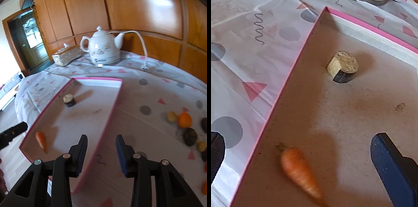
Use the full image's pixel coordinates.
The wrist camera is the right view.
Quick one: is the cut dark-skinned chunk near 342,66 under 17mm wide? No.
